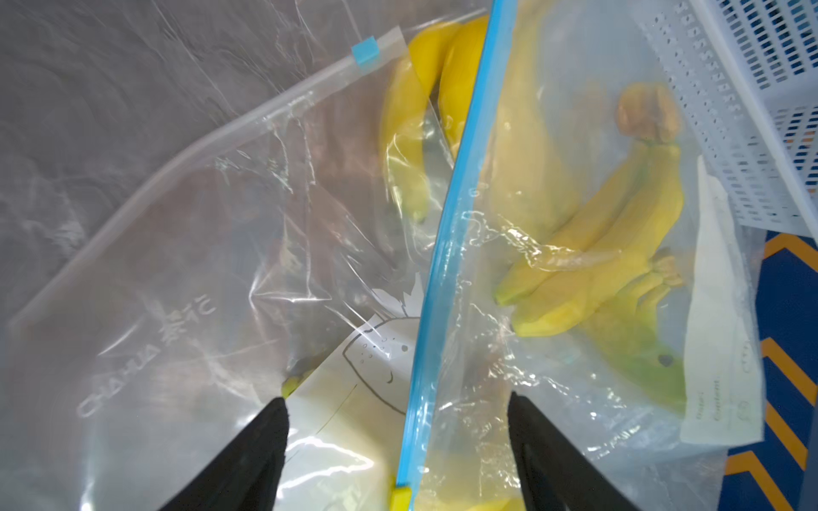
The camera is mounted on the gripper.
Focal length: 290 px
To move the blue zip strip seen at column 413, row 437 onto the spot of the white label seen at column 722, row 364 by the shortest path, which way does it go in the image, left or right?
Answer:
right
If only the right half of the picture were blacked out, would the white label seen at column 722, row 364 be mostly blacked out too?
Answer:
yes
